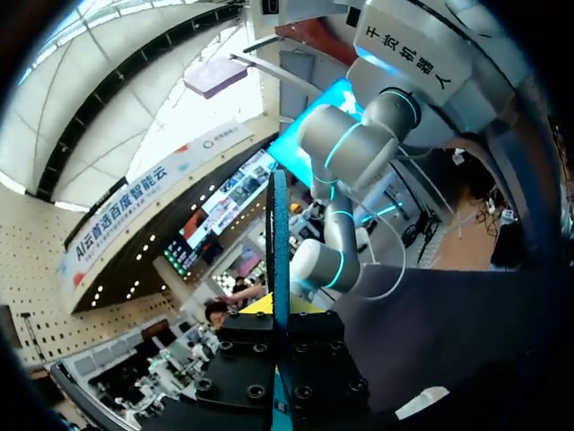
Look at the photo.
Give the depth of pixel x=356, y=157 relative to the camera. 0.30 m
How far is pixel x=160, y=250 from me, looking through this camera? 7.30 m
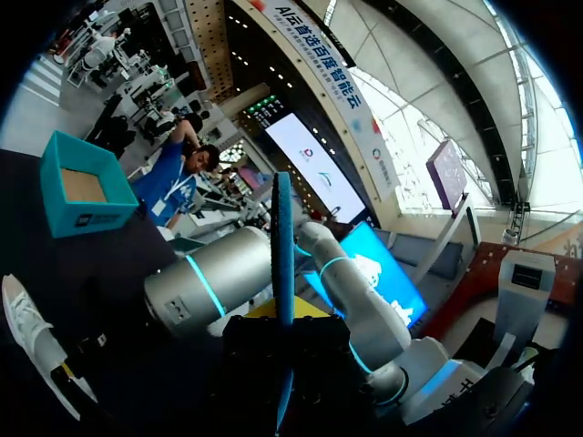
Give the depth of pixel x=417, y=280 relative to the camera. 1.57 m
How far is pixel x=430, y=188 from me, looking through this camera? 5.67 m
